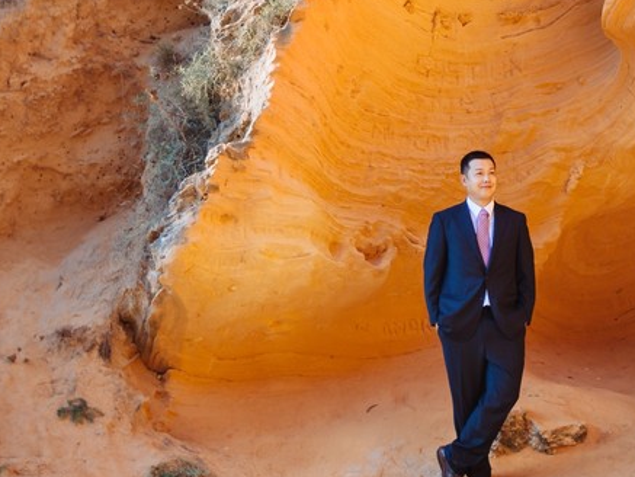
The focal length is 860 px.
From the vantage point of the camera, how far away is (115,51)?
689cm

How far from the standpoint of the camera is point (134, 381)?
5218 mm

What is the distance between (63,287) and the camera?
19.1 feet

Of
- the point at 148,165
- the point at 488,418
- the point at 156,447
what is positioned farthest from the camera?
the point at 148,165

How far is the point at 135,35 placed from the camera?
7.02m

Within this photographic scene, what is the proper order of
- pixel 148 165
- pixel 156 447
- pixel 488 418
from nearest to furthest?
1. pixel 488 418
2. pixel 156 447
3. pixel 148 165

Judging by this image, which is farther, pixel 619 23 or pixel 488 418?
pixel 619 23

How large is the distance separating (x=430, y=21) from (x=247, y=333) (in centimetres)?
232

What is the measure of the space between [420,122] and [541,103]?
81 cm

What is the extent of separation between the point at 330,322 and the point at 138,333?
3.66 feet

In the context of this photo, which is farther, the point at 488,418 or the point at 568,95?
the point at 568,95

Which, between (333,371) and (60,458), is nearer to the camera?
(60,458)

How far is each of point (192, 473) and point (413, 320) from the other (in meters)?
1.75

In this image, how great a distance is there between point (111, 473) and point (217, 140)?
6.48 ft

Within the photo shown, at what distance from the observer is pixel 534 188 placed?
547 cm

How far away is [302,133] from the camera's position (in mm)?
5245

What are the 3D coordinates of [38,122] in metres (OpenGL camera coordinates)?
(-1.95, 0.83, -6.57)

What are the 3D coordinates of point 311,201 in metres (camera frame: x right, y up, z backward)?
(-0.02, 0.22, -5.24)

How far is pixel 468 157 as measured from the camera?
4.07m

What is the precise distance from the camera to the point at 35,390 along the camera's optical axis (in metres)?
5.10

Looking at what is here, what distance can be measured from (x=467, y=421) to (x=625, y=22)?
2.58 meters

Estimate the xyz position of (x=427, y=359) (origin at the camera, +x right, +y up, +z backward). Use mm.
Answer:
(712, -777, -5538)

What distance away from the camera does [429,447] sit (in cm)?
470
